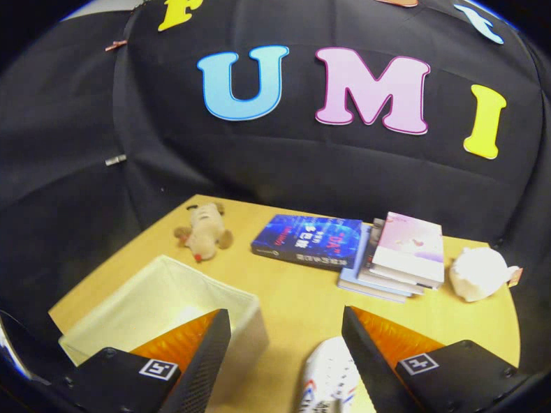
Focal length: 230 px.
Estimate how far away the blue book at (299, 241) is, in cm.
56.1
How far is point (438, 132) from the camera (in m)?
0.56
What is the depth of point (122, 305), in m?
0.25
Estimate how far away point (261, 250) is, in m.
0.56
